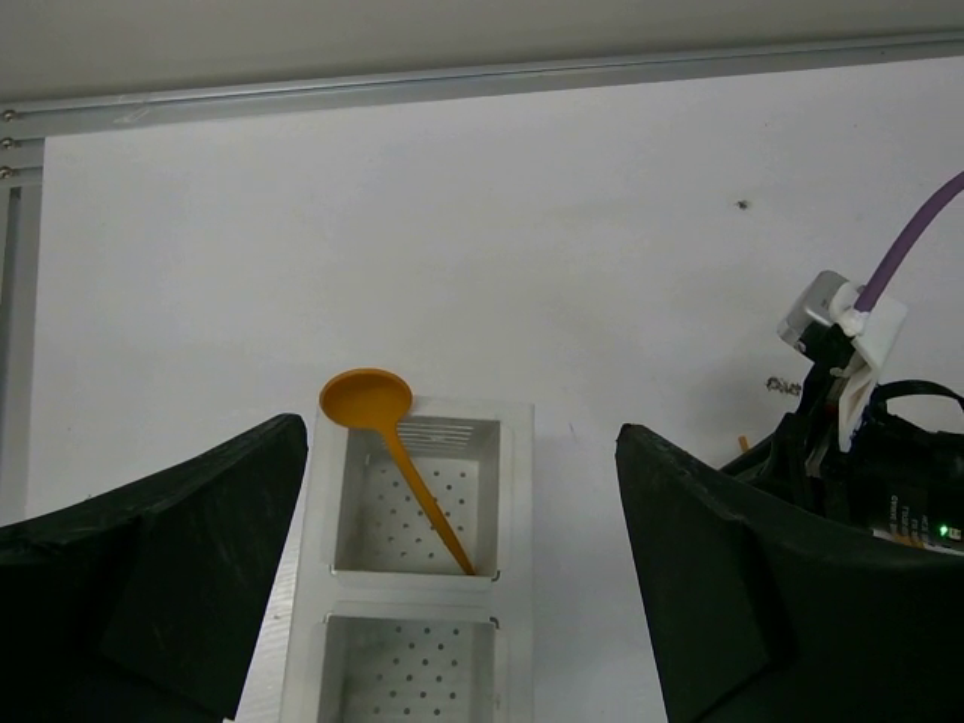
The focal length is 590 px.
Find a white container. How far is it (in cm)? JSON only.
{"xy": [399, 636], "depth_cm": 35.6}
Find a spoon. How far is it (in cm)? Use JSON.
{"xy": [359, 398], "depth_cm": 26.8}
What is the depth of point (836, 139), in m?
0.56
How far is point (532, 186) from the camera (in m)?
0.50
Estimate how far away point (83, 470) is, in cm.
39.0
